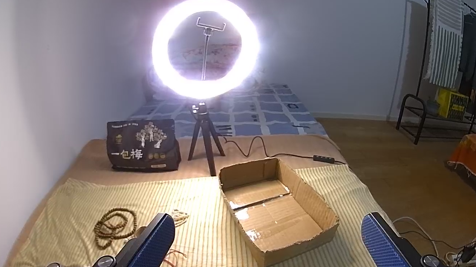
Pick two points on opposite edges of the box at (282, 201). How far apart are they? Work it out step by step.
True size ≈ 18.1 cm
Endpoints: (236, 223), (312, 188)
Size in the image = √((312 − 236)² + (223 − 188)²) = 84 px
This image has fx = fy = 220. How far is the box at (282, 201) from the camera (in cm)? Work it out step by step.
Depth = focal length × true size / size in the image = 220 × 18.1 / 84 = 47.4 cm
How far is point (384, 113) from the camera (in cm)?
206.4
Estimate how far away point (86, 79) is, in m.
0.643
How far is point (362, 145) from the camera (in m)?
1.576
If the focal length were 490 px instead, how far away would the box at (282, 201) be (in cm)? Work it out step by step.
Depth = focal length × true size / size in the image = 490 × 18.1 / 84 = 105.6 cm
